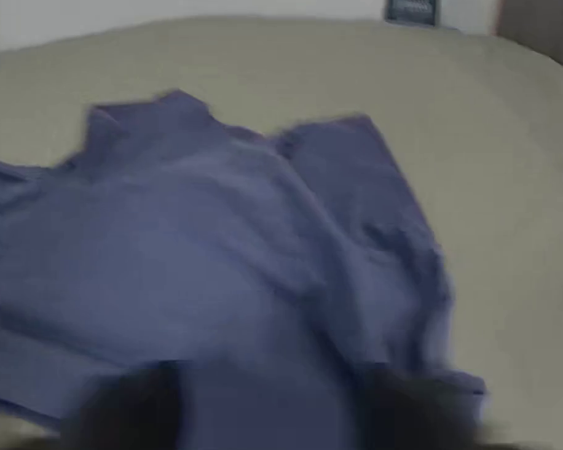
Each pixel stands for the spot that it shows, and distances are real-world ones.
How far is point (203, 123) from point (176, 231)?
16.4 cm

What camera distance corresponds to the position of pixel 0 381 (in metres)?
0.179

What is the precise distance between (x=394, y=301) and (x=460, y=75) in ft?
1.626

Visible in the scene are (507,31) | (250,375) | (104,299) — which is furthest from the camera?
(507,31)

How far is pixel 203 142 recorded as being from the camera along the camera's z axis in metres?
0.348

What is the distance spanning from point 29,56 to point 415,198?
3.362ft

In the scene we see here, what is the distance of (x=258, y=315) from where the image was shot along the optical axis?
22.6cm

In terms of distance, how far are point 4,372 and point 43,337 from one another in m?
0.043

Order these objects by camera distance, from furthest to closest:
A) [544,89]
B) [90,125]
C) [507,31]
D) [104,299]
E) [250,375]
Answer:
[507,31] → [544,89] → [90,125] → [104,299] → [250,375]

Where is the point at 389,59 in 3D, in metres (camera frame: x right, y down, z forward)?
(0.198, -0.300, 0.572)

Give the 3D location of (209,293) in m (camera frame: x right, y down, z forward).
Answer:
(-0.050, 0.047, 0.235)

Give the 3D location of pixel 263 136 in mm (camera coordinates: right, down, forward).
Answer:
(-19, -94, 364)

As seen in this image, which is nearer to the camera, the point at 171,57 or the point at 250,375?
the point at 250,375

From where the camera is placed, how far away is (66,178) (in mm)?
312

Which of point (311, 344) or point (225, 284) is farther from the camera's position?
point (225, 284)

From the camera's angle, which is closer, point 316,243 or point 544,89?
point 316,243

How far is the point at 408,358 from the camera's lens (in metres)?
0.204

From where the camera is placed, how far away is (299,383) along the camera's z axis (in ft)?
0.646

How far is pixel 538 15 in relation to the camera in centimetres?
64.3

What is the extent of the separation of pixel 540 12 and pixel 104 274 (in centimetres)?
108.0

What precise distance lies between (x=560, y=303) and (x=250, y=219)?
0.273 metres

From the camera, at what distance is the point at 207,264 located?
0.248 m

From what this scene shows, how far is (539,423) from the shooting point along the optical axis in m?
0.169
